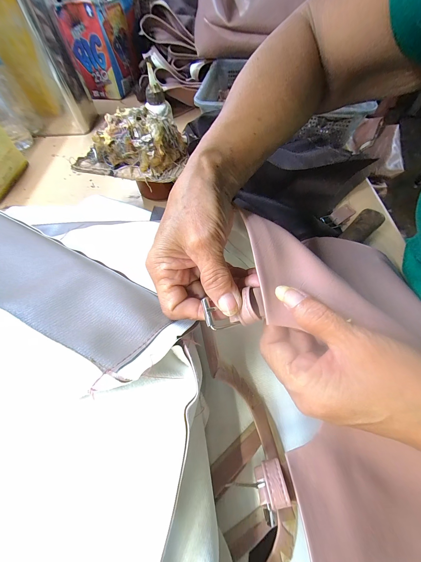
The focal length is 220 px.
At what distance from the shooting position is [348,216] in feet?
1.094

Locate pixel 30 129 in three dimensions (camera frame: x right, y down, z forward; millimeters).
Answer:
(-420, -354, 514)

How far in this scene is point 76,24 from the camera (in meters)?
0.496

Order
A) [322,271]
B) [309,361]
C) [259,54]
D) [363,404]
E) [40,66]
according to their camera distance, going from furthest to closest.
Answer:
[40,66]
[259,54]
[322,271]
[309,361]
[363,404]

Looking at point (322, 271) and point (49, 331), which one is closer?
point (49, 331)

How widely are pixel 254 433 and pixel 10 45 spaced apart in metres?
0.718

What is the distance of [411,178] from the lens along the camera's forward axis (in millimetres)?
1437

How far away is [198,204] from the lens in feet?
0.451

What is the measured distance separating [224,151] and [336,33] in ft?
0.457

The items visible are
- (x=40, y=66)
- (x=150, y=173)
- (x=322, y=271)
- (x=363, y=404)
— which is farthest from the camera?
(x=40, y=66)

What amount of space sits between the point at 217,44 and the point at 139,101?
235mm

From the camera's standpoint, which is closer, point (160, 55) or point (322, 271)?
point (322, 271)

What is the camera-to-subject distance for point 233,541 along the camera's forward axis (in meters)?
0.145

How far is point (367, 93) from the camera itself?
0.720 feet

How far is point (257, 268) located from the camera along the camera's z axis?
0.148 metres

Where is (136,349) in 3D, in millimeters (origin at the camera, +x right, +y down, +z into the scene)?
(-43, 40, 128)

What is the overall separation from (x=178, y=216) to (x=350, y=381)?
0.430 feet

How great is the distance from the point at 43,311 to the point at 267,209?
0.298m

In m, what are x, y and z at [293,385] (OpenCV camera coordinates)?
(0.045, 0.057, 0.120)

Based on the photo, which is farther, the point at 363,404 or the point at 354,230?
the point at 354,230

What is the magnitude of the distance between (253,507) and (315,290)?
161 millimetres

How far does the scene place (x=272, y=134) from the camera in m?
0.183

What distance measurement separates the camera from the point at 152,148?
29.3 centimetres
